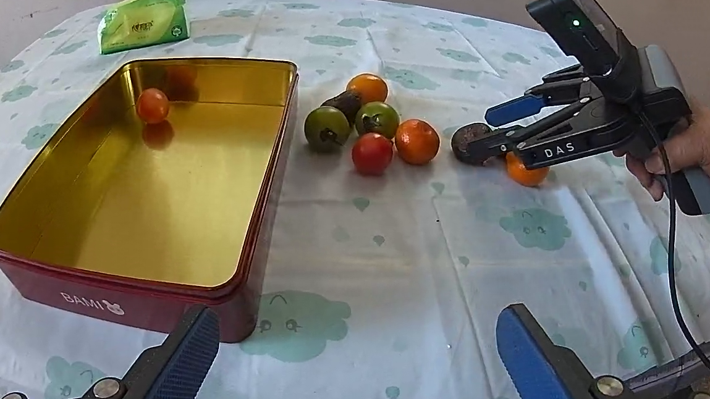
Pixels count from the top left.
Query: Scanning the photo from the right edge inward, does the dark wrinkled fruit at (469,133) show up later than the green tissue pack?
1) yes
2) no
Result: 2
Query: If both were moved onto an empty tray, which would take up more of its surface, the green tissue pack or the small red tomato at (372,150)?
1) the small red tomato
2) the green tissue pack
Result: 2
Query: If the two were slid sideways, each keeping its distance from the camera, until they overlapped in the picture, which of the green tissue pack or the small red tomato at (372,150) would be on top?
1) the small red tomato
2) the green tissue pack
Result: 1
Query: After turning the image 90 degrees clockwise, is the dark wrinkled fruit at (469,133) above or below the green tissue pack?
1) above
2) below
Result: 2
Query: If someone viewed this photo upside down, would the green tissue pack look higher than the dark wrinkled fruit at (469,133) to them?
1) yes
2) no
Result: 2
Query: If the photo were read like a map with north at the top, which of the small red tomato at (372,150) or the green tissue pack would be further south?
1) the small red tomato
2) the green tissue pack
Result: 1
